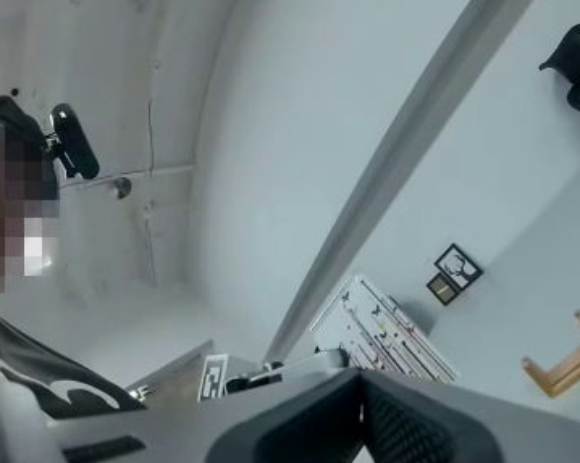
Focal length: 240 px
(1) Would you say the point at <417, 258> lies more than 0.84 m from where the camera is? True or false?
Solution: True.
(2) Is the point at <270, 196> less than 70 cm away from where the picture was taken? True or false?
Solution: False.
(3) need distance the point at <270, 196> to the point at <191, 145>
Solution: 110.2 cm.
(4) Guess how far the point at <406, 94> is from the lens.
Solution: 82.4 cm.
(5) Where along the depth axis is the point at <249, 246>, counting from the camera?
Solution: 191.1 cm.
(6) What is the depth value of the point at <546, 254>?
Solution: 57.1 cm.
